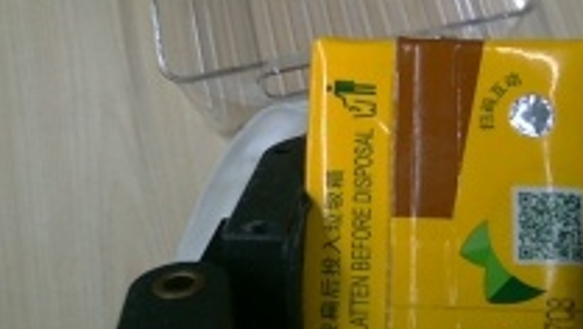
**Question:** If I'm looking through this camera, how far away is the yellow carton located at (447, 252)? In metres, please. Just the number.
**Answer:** 0.076

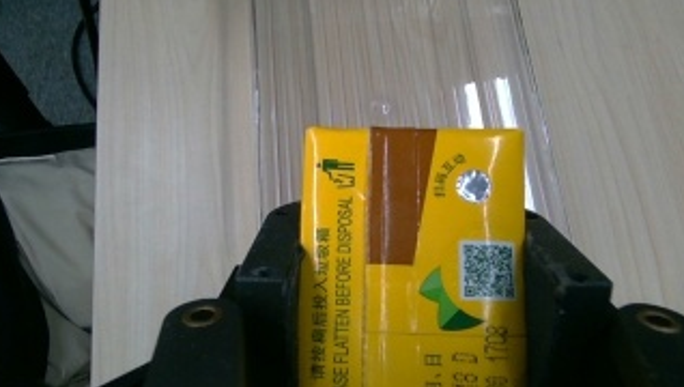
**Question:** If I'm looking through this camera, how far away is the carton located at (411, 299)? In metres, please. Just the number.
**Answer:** 0.076

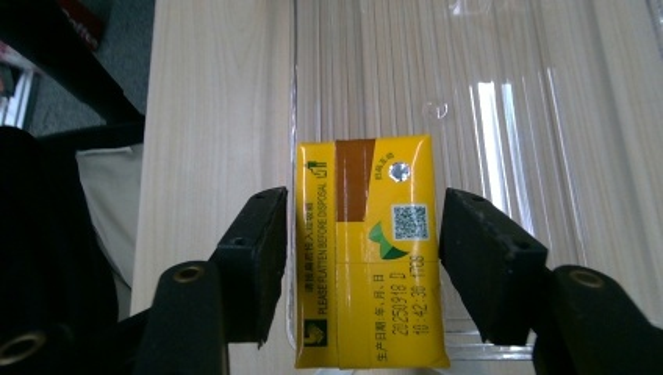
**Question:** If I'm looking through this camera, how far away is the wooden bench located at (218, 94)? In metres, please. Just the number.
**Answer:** 0.239

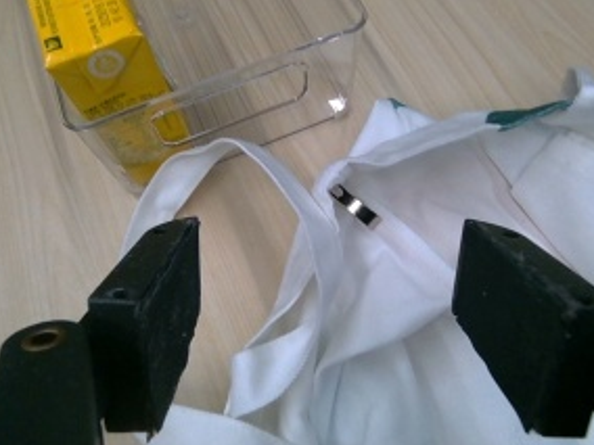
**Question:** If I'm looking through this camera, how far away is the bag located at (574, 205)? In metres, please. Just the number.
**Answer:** 0.232

